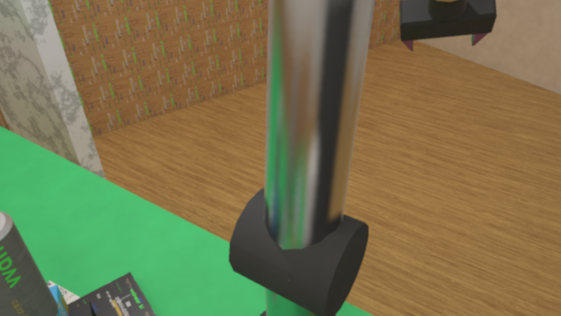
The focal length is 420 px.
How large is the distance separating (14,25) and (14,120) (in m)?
0.512

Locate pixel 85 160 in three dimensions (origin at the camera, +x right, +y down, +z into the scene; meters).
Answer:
(-0.706, 0.009, 1.535)

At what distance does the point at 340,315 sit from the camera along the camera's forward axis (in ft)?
1.880

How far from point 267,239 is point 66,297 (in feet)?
1.241

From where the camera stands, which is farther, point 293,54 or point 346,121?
point 346,121

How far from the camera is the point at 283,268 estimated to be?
1.201ft

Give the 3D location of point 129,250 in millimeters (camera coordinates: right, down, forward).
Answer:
(-238, 146, 671)

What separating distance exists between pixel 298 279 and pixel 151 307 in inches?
11.45

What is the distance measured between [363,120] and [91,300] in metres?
2.259

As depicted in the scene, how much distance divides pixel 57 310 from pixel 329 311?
288 millimetres

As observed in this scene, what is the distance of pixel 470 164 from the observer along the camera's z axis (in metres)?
2.270

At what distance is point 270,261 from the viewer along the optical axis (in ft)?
1.221

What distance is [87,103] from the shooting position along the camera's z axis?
2.422 m

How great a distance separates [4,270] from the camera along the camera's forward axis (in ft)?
1.217

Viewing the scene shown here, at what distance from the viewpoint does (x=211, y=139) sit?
8.216 ft

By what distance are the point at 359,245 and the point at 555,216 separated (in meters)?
1.964

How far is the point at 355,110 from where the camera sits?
1.028 ft

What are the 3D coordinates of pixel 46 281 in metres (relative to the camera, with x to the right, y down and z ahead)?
(-0.345, 0.181, 0.626)

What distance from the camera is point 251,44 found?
287.3cm
